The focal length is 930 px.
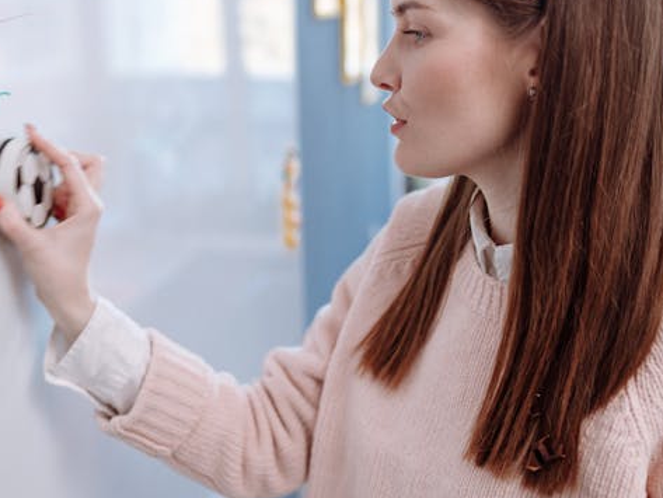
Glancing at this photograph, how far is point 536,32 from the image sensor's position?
2.79ft

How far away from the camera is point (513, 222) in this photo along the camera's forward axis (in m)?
0.97

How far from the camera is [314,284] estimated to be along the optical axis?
246 centimetres

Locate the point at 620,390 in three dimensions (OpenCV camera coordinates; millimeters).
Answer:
(259, 127, 870)

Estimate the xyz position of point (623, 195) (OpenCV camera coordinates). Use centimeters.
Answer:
(27, -5, 89)

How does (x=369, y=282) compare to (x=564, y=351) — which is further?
(x=369, y=282)

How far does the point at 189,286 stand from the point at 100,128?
34cm

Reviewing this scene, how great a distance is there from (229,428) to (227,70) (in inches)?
21.9

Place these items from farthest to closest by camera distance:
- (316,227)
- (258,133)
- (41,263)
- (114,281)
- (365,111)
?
1. (365,111)
2. (316,227)
3. (258,133)
4. (114,281)
5. (41,263)

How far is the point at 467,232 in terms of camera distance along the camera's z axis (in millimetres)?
1042

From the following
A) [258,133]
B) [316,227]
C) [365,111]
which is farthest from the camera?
[365,111]

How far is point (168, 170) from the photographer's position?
3.64ft

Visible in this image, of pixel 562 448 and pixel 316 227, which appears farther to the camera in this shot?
pixel 316 227

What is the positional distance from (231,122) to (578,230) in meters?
0.63

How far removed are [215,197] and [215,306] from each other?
0.54 ft

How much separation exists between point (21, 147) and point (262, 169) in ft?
2.67

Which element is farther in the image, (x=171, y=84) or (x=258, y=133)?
(x=258, y=133)

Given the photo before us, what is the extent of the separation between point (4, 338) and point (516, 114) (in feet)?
1.66

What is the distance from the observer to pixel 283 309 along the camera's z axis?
1.84 metres

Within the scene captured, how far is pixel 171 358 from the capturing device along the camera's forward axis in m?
0.97

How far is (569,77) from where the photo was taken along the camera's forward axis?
0.85 metres

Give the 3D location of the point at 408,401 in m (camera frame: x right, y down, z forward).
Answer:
(0.08, 0.16, 0.98)

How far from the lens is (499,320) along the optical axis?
96 cm
